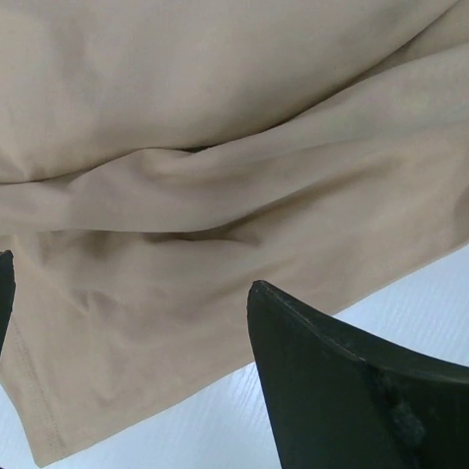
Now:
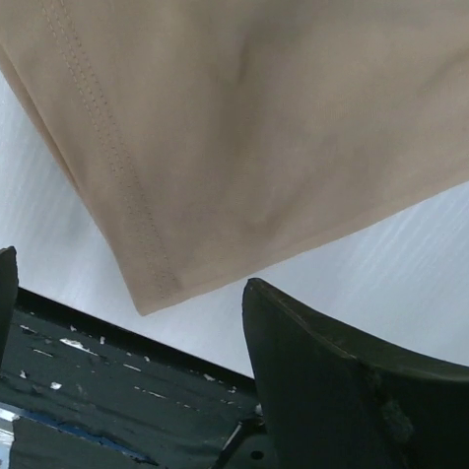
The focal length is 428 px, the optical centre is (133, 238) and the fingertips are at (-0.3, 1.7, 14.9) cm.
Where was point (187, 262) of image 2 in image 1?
[68, 427]
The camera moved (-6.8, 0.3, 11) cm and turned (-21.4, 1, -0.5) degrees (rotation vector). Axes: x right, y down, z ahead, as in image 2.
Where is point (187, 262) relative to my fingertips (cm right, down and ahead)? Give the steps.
Match in image 1: (68, 427)
Lens distortion: small
Corrected for the turn = (68, 427) rotated by (21.4, -1, 0.5) degrees = (65, 256)
Parallax in x = 65 - 187 = -122 px
Pixels from centre = 65 - 133 = -68 px
Depth = (focal length × move right - pixels from centre × move ahead) / parallax = (428 × (-6.8) - (-68) × 11) / (-122) = (-2910.4 - (-748)) / (-122) = -2162.4 / (-122) = 17.7 cm
Right of the camera = (x - centre x) × depth / focal length = (187 - 133) × 17.7 / 428 = 2.2 cm
Down from the camera = (y - centre y) × depth / focal length = (262 - 238) × 17.7 / 428 = 1.0 cm
Offset = (right, down, depth) - fingertips = (2.2, 1.0, 17.7) - (-0.3, 1.7, 14.9) = (2.5, -0.7, 2.8) cm
Between the fingers? no
